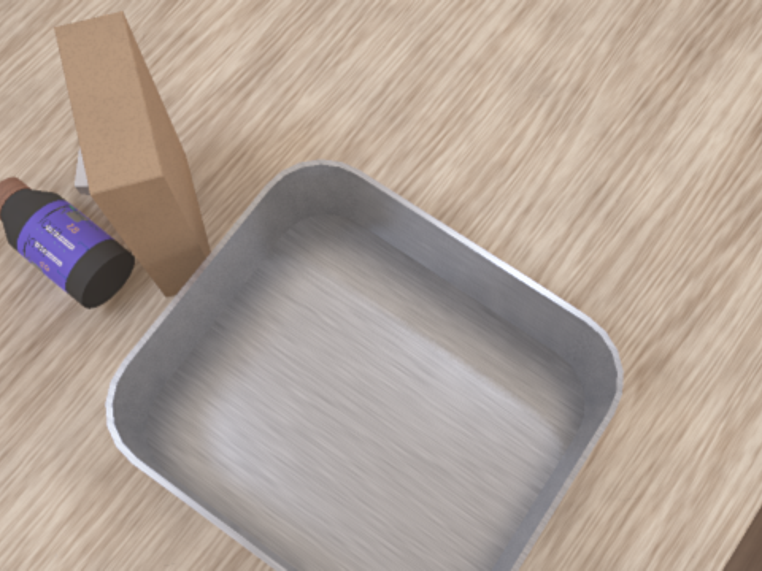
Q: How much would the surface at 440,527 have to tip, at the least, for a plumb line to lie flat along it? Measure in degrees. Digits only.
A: 90
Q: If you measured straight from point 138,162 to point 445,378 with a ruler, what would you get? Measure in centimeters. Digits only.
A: 25.4
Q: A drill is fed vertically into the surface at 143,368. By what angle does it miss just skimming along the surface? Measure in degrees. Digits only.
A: 0
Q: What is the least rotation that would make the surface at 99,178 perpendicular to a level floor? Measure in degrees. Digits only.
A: 90
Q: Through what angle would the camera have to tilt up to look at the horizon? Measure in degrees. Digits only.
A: 72
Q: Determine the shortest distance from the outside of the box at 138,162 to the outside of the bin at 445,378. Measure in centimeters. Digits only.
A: 1.2
